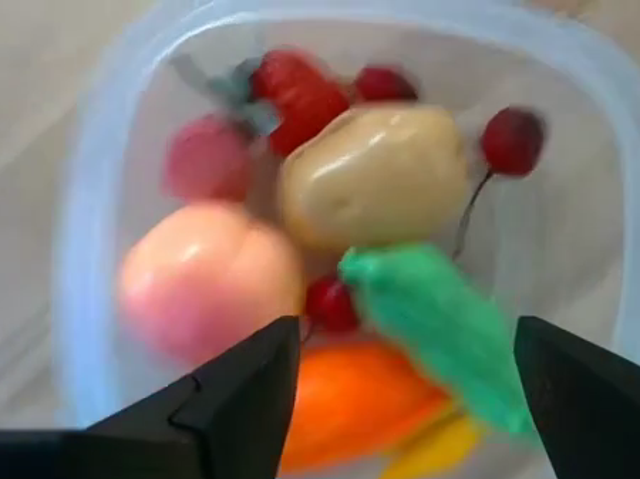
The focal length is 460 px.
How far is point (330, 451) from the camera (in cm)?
14.2
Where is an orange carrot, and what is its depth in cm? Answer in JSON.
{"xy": [346, 418], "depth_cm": 13.8}
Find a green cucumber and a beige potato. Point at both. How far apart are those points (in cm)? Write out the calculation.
Green cucumber: at (444, 334), depth ~ 13.3 cm
Beige potato: at (370, 176), depth ~ 13.2 cm
Offset across the image ~ 5.0 cm
Depth offset = 13.3 - 13.2 = 0.1 cm
Total distance = sqrt(offset across the image**2 + depth offset**2) = sqrt(5.0**2 + 0.1**2) = 5.0 cm
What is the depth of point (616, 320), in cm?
17.8
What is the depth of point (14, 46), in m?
0.159
